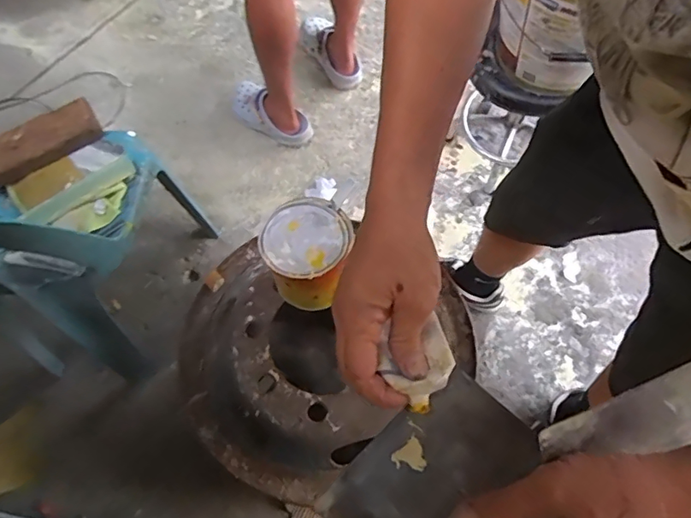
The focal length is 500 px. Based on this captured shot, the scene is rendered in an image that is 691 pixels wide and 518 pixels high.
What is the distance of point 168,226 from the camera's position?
1323 millimetres

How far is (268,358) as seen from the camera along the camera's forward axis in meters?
0.93

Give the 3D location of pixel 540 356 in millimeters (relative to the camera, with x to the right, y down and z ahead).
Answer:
(452, 228, 1188)

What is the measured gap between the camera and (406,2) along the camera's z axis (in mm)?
369

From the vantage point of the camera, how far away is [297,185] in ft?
4.64

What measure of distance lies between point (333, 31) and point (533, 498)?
1.47 m

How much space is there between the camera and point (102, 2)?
1.70m

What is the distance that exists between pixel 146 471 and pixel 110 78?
121.5 cm

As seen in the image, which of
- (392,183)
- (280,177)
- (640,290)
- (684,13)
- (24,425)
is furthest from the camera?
(280,177)

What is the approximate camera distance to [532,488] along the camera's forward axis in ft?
0.92

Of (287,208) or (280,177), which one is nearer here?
(287,208)

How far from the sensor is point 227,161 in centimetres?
144.9

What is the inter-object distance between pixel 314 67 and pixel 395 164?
4.528 feet

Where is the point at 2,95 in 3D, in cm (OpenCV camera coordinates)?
(-110.5, -52.6, 155.8)

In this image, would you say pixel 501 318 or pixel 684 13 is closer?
pixel 684 13

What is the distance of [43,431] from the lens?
1.10 m

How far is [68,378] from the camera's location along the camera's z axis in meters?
1.17

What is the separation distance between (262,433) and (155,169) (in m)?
0.56

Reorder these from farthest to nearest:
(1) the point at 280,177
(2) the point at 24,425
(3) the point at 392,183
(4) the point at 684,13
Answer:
(1) the point at 280,177, (2) the point at 24,425, (3) the point at 392,183, (4) the point at 684,13

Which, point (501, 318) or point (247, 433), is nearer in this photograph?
point (247, 433)

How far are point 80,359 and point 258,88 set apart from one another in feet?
2.93

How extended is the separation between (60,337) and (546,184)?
1106mm

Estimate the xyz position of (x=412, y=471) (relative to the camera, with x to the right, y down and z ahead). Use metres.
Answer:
(0.044, 0.139, 0.328)
